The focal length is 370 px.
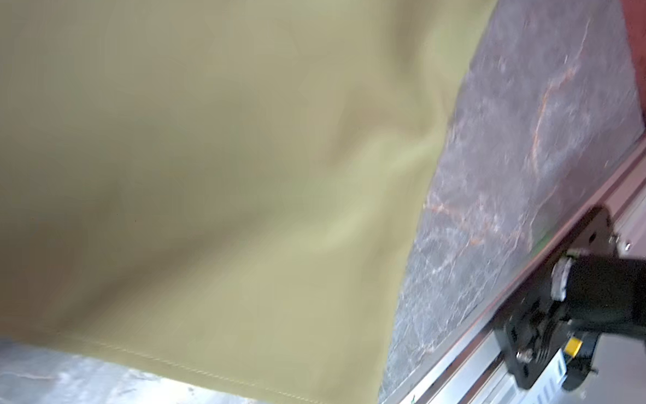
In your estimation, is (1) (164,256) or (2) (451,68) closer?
(1) (164,256)

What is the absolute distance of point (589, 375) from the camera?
1.203ft

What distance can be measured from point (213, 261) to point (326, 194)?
72 mm

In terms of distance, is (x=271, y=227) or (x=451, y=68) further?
(x=451, y=68)

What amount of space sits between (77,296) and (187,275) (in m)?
0.045

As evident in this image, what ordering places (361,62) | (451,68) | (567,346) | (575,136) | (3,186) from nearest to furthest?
(3,186) → (361,62) → (451,68) → (567,346) → (575,136)

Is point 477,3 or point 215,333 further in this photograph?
point 477,3

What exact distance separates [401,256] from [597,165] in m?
0.287

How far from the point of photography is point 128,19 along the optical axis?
0.169 metres

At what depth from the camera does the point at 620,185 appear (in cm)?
41.5

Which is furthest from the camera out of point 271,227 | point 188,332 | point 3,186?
point 271,227

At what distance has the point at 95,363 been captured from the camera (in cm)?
15.7

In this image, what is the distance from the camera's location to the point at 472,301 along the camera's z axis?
0.936 ft

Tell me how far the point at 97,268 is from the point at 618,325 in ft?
1.105

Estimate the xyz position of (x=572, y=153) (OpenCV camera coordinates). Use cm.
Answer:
(24.6, -4.4, 36.7)

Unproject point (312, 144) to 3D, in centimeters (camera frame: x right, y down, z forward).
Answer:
(-0.6, -3.0, 21.1)

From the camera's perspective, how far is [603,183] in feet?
1.300

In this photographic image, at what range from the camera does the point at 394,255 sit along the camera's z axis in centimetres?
24.3

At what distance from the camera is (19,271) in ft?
0.478

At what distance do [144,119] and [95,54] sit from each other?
1.19 inches

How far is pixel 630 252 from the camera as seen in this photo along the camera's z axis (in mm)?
421

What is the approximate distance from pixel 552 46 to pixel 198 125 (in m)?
0.339

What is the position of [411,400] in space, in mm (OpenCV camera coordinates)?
(61, 129, 249)
